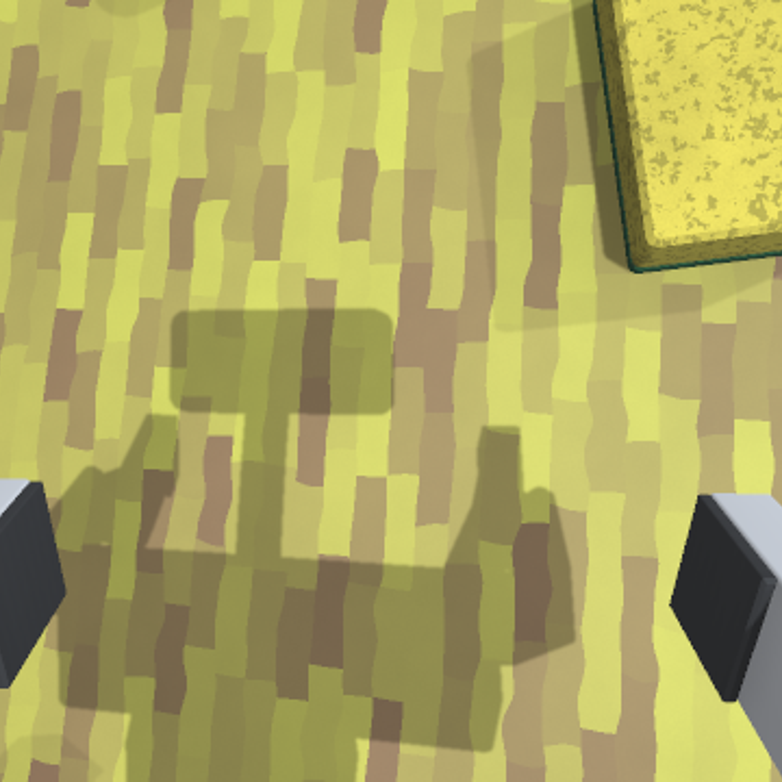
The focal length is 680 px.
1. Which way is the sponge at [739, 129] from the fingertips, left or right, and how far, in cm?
10.7 cm right
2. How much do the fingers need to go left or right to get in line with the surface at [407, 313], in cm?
1.2 cm right
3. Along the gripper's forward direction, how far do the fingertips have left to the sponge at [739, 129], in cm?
12.4 cm
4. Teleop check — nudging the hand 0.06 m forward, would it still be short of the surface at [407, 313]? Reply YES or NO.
YES
